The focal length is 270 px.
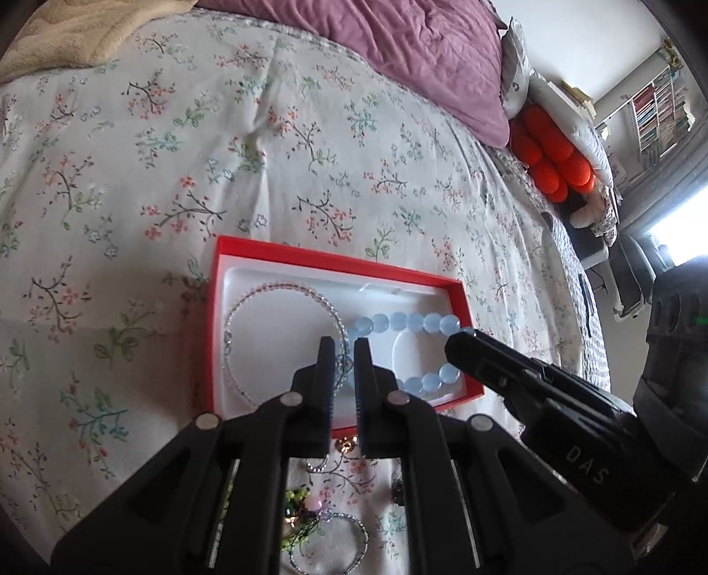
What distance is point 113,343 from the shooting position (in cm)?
10.5

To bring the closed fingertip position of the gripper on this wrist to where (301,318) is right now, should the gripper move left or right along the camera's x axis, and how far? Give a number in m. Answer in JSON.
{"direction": "left", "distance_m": 0.021}

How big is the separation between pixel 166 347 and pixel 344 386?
9.9 centimetres

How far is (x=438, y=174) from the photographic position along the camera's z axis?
0.336 metres

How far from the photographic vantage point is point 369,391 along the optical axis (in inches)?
3.23

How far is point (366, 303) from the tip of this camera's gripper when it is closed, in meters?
0.044

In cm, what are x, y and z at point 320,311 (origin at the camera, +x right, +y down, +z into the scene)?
(-1.2, 1.8, 14.7)

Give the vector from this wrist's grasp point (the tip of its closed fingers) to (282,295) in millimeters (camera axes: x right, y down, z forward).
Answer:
(-30, -26, 8)

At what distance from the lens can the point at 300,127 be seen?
23.1 centimetres

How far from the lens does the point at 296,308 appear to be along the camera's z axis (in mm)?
140

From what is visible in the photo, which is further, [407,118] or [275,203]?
[407,118]

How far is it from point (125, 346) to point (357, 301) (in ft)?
0.457

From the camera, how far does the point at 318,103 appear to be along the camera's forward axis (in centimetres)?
24.1

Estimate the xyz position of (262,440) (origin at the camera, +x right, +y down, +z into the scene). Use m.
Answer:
(-0.021, 0.042, 0.060)

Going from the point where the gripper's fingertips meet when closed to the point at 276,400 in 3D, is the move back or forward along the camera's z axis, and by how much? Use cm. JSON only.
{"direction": "back", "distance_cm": 5.3}

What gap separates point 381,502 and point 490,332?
0.226 metres

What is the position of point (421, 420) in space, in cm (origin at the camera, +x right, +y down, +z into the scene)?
(2.2, 4.0, 6.7)

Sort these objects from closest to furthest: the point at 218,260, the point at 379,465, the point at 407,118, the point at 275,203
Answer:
the point at 218,260
the point at 379,465
the point at 275,203
the point at 407,118

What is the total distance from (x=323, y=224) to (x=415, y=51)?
0.471 metres

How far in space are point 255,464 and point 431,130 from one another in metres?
0.423

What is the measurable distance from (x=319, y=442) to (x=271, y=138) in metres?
0.234

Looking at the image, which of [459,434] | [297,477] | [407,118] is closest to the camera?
[459,434]

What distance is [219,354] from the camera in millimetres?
105

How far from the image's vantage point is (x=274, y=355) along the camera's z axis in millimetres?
125

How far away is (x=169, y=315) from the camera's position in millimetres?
130

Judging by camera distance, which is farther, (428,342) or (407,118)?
(407,118)

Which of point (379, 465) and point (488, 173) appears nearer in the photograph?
point (379, 465)
